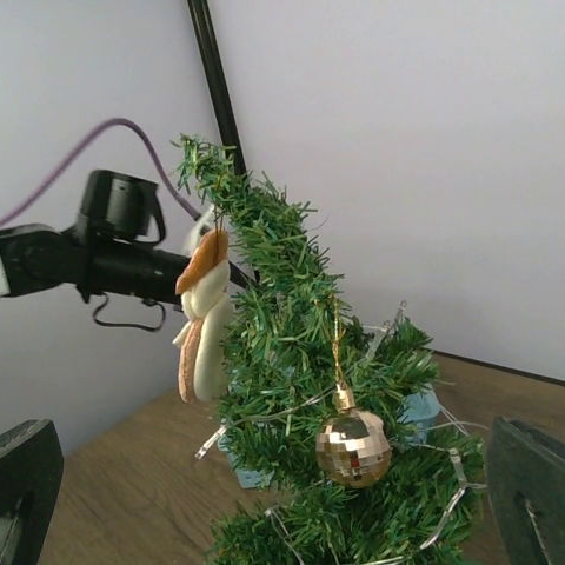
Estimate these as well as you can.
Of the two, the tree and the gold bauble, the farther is the tree.
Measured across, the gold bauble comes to 3 cm.
